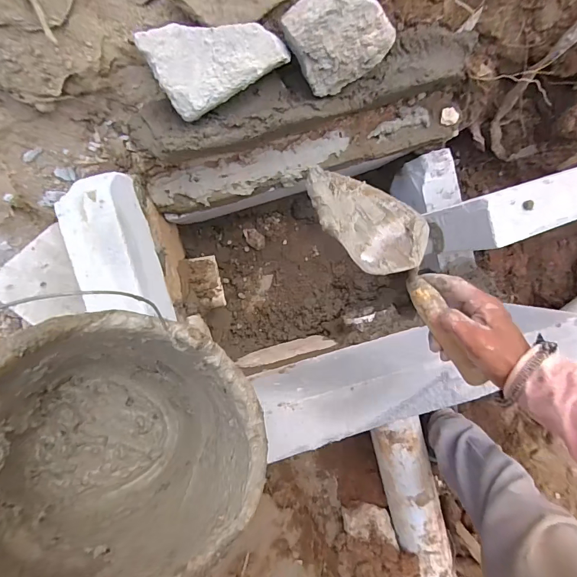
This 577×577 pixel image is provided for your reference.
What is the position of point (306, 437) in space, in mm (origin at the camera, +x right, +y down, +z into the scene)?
(25, 209, 509)

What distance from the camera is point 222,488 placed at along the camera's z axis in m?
0.35

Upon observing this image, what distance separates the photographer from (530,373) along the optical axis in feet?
1.09

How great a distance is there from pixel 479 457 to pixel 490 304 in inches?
18.44

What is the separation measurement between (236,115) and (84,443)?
0.53m

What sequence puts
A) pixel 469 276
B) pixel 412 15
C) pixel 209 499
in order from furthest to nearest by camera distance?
1. pixel 469 276
2. pixel 412 15
3. pixel 209 499

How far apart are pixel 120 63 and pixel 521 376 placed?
701 mm

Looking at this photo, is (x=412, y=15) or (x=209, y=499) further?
(x=412, y=15)

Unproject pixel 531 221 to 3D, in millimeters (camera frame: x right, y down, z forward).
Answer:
(356, -99, 534)

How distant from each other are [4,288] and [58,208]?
0.695 ft

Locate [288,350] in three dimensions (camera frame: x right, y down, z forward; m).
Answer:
(-0.001, 0.146, 0.851)

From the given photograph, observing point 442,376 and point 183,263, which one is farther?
point 183,263

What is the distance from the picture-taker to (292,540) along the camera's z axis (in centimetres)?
76.6

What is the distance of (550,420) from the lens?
1.069 feet

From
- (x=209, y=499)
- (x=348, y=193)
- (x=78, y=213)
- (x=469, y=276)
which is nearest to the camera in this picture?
(x=209, y=499)

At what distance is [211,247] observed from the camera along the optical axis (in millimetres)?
904

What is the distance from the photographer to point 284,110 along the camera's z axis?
2.048 feet

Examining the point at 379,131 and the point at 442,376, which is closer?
the point at 442,376

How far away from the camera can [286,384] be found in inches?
23.18

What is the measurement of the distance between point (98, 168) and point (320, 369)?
1.679 ft

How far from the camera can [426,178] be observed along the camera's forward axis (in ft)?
2.41

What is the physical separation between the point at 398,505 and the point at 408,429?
0.583ft

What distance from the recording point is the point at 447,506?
33.72 inches
